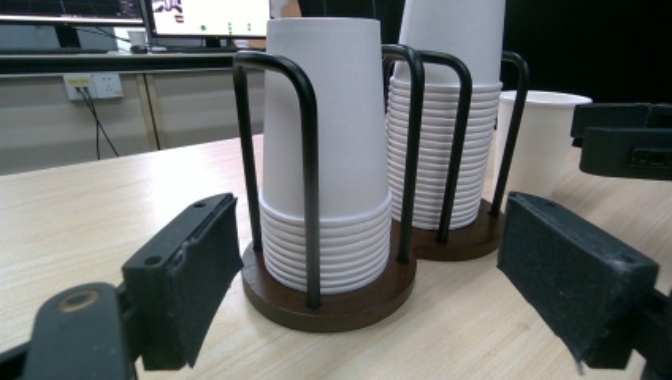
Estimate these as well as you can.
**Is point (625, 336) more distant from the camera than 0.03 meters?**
Yep.

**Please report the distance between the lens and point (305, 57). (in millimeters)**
About 145 millimeters.

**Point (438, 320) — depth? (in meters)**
About 0.182 meters.

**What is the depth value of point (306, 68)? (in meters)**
About 0.146 meters.

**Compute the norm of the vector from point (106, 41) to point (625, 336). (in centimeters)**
About 206.1 centimeters.

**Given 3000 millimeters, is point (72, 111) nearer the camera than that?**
Yep.

